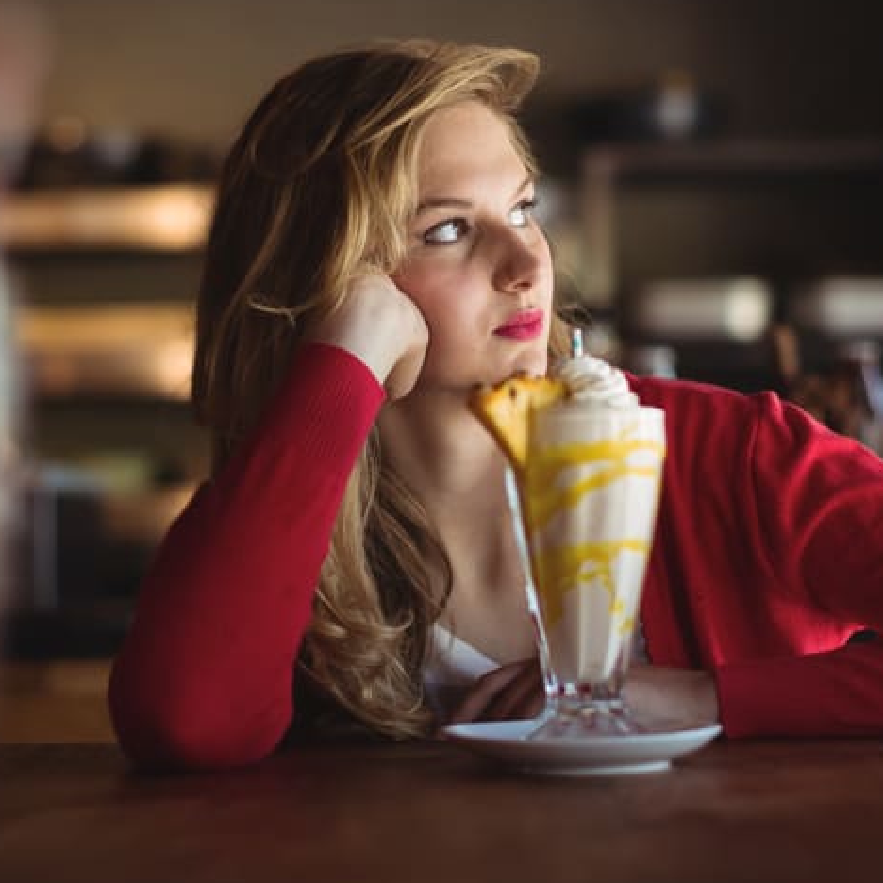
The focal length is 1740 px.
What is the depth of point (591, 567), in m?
1.114
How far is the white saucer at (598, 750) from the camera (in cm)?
105.9
